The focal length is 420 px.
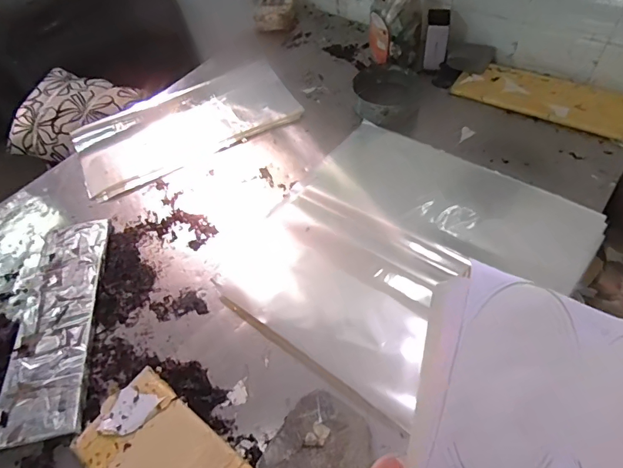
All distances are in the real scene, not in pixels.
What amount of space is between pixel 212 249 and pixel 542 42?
3.317 feet

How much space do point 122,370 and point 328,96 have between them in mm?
851

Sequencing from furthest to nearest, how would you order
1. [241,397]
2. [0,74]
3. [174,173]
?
[0,74] → [174,173] → [241,397]

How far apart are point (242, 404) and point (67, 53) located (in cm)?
182.9

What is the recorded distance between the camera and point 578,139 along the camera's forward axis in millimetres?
989

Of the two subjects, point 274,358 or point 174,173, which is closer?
point 274,358

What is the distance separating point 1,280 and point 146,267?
327mm

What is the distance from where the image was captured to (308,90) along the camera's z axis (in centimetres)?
120.0

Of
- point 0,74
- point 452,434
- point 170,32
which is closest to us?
point 452,434

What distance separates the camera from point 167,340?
768 mm

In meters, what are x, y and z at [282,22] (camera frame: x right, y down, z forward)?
(-0.094, -0.695, 1.369)

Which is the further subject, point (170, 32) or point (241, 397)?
point (170, 32)

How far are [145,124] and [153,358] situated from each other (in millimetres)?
660

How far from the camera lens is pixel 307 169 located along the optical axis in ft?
3.30

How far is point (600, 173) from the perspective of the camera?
0.92 m

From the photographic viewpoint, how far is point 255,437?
0.66m

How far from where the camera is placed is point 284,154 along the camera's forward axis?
1.04 m

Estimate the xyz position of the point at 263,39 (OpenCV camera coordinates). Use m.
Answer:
(-0.159, -0.641, 1.368)

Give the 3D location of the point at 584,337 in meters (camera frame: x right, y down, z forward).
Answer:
(0.237, 0.090, 0.361)

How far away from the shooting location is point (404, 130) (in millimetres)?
1091

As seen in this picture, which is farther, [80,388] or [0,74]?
[0,74]

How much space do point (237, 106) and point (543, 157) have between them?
787 mm

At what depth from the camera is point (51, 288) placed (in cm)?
83.8
